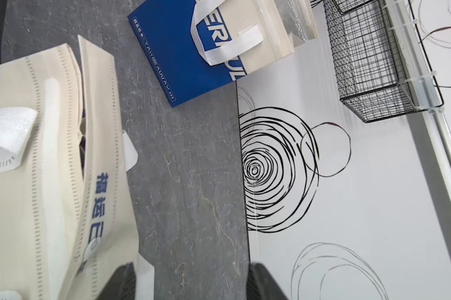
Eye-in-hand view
left/right shift for the bag at (43, 173) - 8 centimetres to the left
the bag at (43, 173) offset from the jaw tips along pointing direction - 6 centimetres
